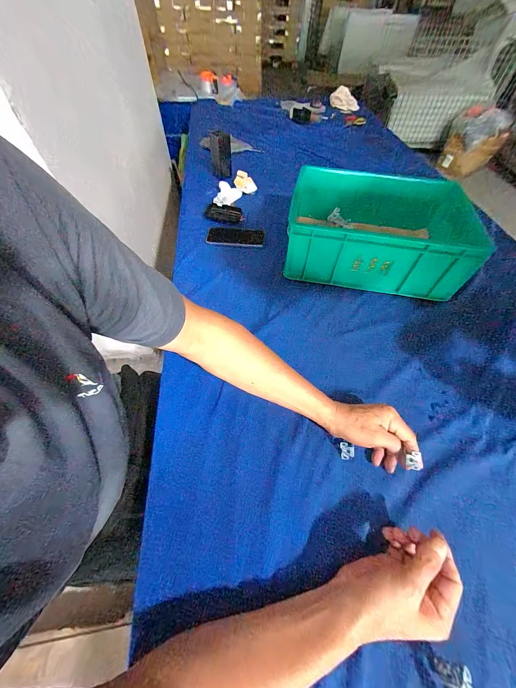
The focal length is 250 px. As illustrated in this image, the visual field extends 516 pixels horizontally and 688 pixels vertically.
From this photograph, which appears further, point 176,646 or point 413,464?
point 413,464

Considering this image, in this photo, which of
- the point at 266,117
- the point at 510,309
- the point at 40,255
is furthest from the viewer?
the point at 266,117

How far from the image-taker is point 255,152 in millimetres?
1057

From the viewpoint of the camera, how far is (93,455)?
298 mm

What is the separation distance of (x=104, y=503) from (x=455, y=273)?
756mm

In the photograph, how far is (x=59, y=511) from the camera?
243mm

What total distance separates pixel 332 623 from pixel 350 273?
576 mm

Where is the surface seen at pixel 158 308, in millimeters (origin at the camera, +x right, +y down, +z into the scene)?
(-108, -39, 273)

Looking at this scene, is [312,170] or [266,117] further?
[266,117]

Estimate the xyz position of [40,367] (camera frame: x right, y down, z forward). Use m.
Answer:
(-0.171, 0.019, 0.198)

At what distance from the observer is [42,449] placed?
0.216 m

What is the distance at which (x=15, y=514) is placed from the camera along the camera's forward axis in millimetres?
194

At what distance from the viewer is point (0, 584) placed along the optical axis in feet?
0.591

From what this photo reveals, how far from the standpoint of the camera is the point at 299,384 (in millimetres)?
379

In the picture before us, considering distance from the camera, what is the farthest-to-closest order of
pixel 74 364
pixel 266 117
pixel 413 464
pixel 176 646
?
pixel 266 117
pixel 413 464
pixel 176 646
pixel 74 364

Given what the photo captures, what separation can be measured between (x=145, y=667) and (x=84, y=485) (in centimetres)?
18.2

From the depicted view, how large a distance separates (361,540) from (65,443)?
0.380 metres

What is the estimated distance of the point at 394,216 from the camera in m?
0.751

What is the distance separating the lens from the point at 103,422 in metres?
0.306

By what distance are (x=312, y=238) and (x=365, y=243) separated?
0.356 feet

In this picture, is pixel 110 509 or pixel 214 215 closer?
pixel 110 509

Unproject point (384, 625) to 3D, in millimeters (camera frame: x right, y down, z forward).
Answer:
(123, 275, 245)
